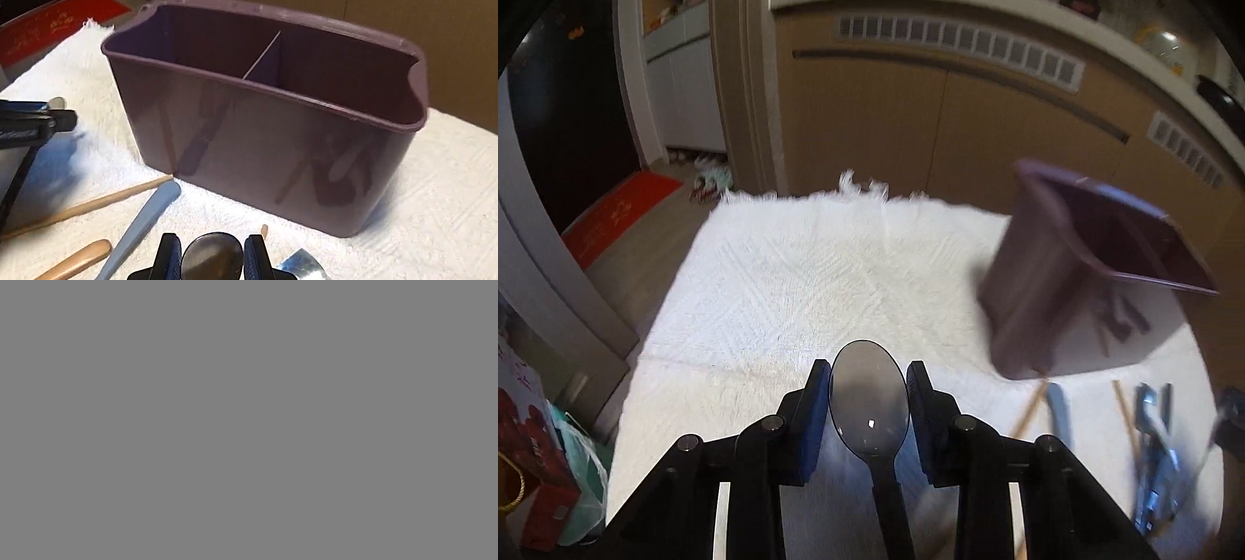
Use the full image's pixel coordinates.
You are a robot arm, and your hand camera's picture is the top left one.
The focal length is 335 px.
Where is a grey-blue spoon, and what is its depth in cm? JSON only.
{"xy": [122, 249], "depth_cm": 20.8}
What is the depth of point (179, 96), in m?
0.180
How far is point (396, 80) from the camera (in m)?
0.181
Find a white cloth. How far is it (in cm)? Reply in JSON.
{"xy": [453, 249], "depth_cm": 18.5}
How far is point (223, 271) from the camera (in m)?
0.113
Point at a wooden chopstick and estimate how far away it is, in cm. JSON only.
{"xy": [79, 211], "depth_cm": 23.4}
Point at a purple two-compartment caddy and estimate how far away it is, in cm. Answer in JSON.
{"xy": [263, 140], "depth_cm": 17.4}
